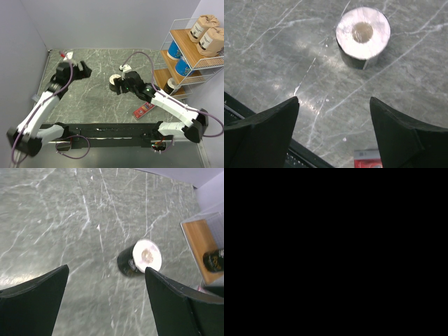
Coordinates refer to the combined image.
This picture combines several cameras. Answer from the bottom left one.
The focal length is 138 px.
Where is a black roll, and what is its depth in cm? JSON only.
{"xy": [214, 259], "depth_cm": 56.5}
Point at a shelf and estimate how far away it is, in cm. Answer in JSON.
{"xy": [196, 247], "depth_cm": 62.2}
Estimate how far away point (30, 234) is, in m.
0.369
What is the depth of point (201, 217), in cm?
65.0
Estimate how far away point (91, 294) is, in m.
0.394
